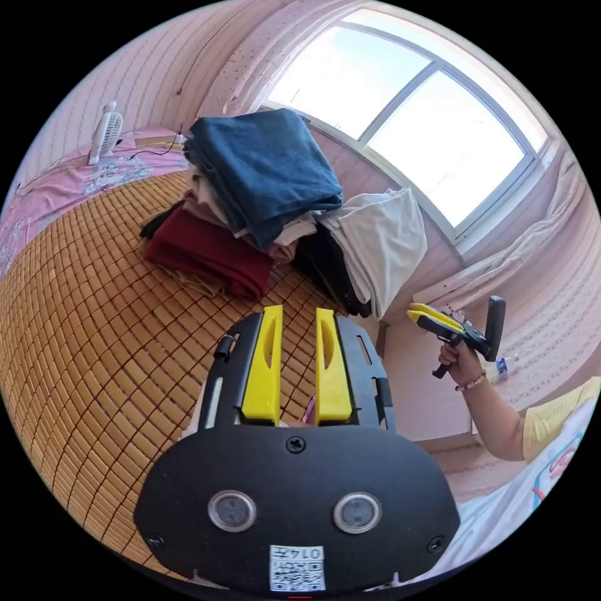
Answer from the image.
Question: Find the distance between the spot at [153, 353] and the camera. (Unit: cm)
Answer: 21.0 centimetres.

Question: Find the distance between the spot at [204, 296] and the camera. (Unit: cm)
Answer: 30.7 centimetres.

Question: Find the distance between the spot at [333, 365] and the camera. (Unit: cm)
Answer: 7.9 centimetres.

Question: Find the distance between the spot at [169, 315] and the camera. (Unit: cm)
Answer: 25.2 centimetres.

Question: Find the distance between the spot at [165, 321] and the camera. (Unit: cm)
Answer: 24.4 centimetres.

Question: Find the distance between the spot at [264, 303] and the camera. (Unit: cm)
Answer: 37.3 centimetres.

